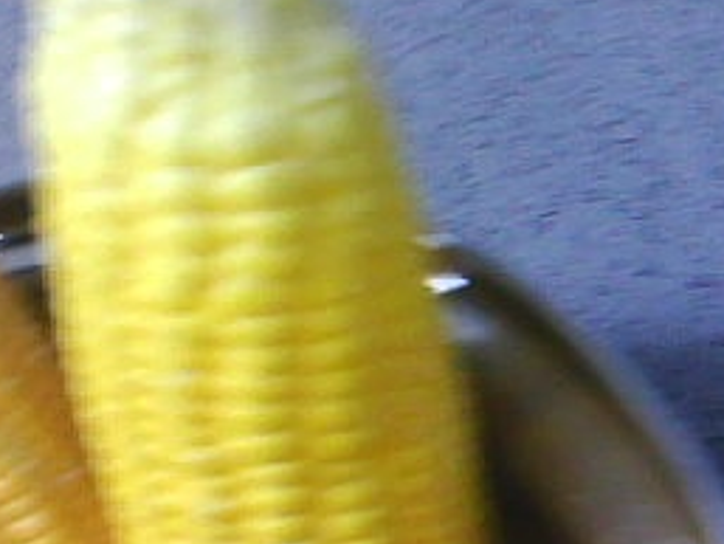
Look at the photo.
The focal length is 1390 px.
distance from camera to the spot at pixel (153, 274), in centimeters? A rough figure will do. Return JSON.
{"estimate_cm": 14}
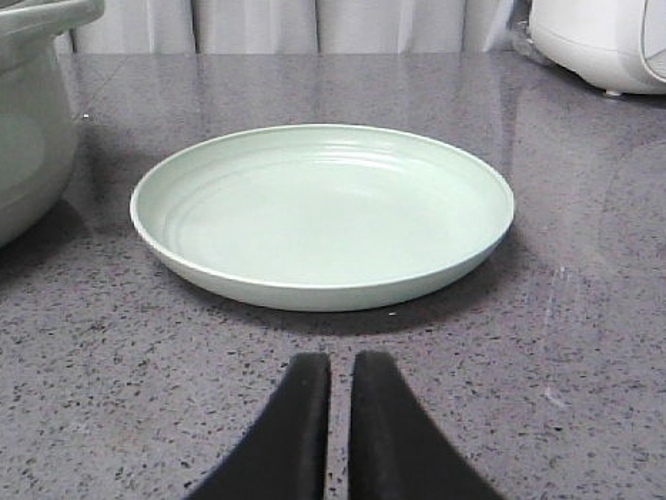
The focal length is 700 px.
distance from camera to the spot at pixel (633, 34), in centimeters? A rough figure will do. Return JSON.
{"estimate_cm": 55}
